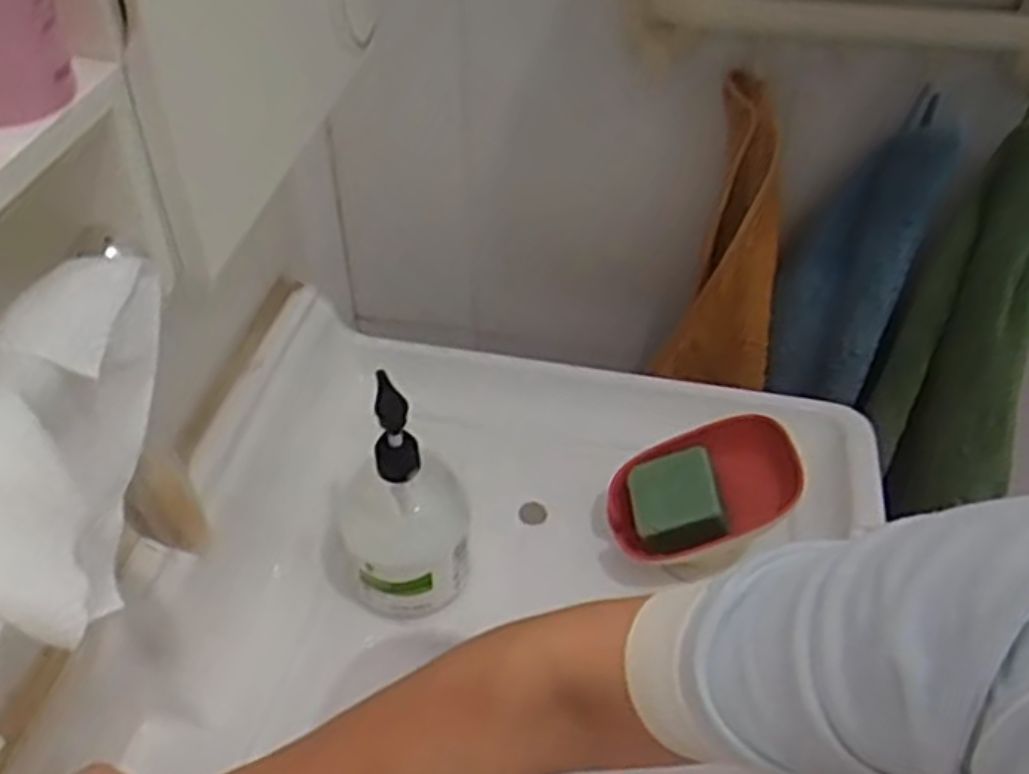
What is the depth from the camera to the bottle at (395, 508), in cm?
58.9
